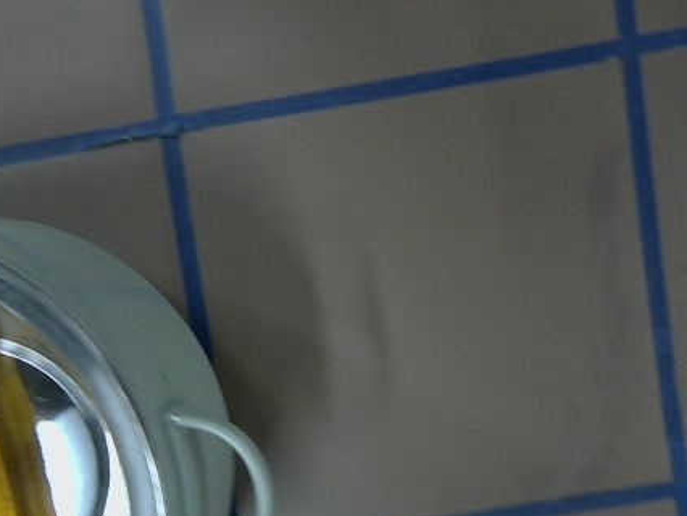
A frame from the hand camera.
depth from camera for the spot at pixel (410,229)
Measure in mm. Answer: Approximately 392 millimetres
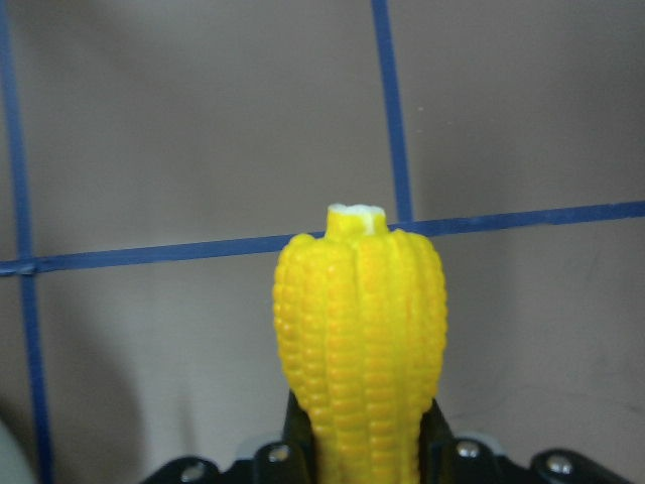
depth from camera for the spot at pixel (111,216)
Measure in mm. Answer: Approximately 297 millimetres
